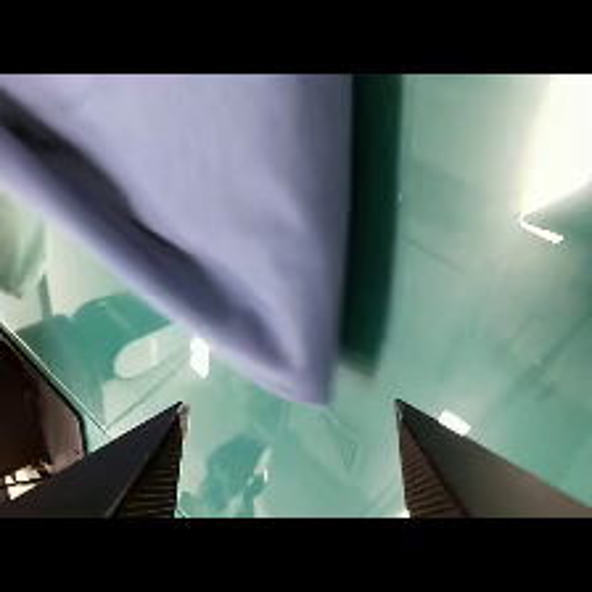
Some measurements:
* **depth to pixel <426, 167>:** 19.5 centimetres.
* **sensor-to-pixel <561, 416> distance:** 19.8 centimetres.
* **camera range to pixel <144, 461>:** 13.2 centimetres.
